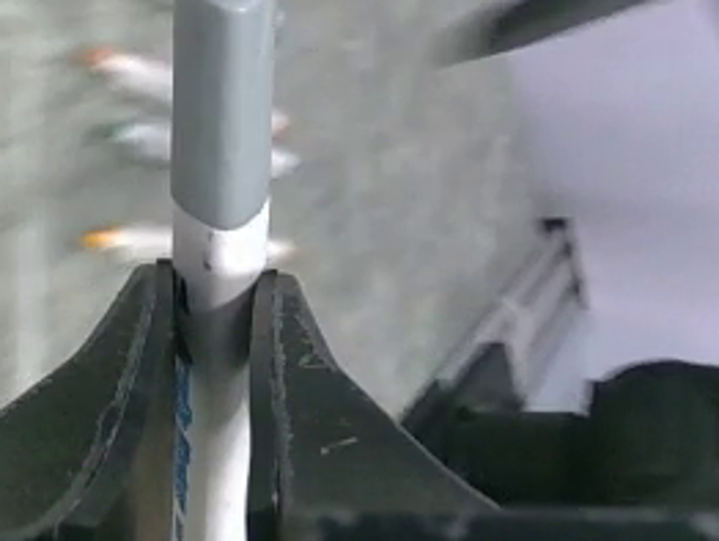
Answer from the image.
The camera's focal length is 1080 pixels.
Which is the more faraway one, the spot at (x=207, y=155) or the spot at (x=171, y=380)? The spot at (x=207, y=155).
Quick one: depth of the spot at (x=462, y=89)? Roughly 63.9 centimetres.
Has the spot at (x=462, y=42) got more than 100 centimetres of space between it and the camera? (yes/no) No.
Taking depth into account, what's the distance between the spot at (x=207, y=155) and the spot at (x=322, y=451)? Roughly 4.9 centimetres.
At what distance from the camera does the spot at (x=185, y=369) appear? Roughly 10.5 centimetres.
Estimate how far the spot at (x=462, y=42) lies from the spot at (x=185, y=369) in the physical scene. Roughly 55.4 centimetres.
